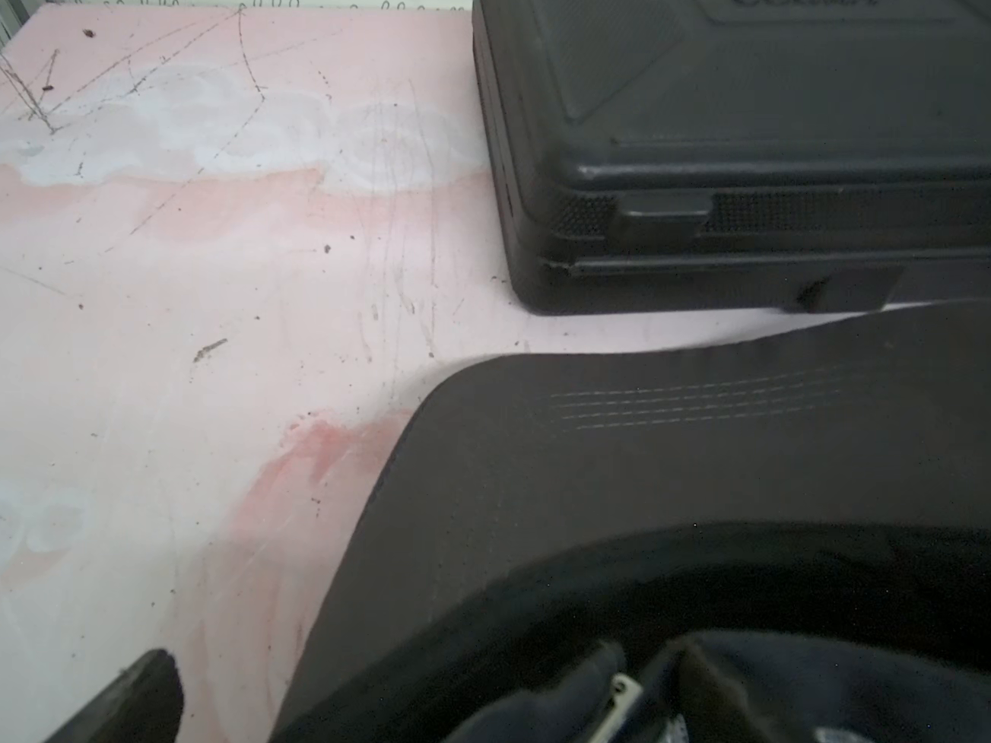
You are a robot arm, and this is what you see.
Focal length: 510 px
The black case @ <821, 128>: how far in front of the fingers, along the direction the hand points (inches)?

Close to 4.0 inches.

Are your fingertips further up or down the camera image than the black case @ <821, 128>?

The fingertips are further down in the camera image.

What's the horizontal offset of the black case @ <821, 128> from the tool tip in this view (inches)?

4.5 inches right, roughly.

